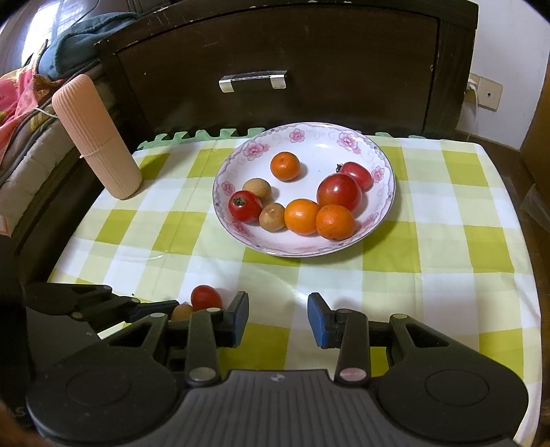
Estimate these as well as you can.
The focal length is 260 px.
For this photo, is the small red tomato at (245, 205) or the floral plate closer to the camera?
The small red tomato

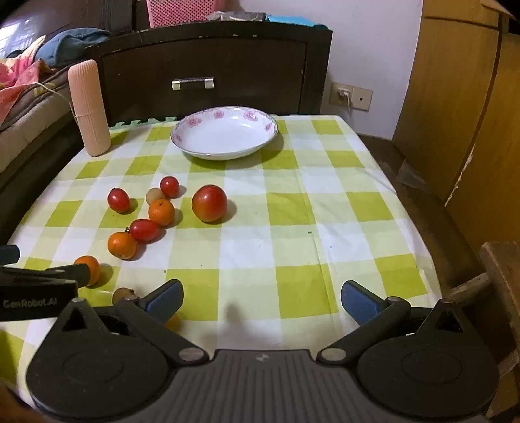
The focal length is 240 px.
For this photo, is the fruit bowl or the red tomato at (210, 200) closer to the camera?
The red tomato

